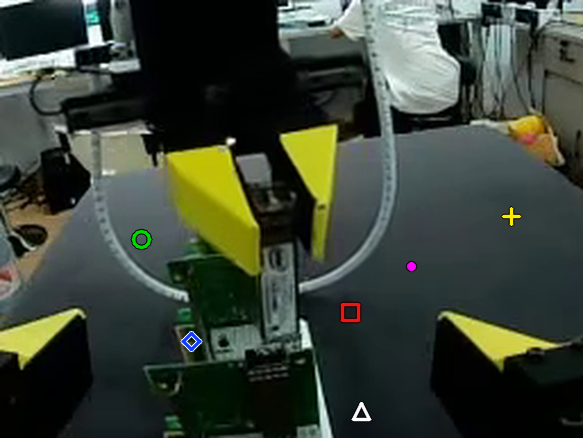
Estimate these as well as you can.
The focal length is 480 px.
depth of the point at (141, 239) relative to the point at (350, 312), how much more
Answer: 15.1 centimeters.
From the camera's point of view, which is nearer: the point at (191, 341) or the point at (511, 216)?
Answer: The point at (191, 341).
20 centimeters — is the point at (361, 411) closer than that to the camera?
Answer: No.
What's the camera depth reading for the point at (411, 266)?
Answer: 46.7 centimeters.
